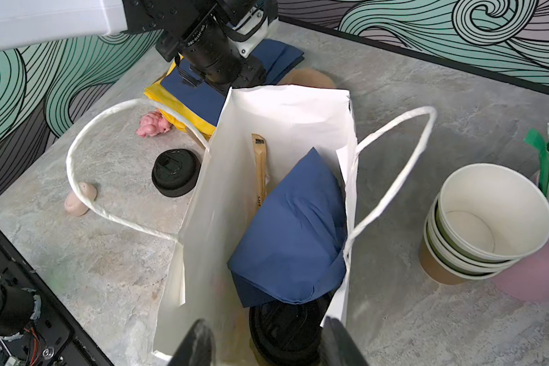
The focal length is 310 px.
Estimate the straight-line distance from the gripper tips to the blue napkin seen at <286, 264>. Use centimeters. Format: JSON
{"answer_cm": 17.0}
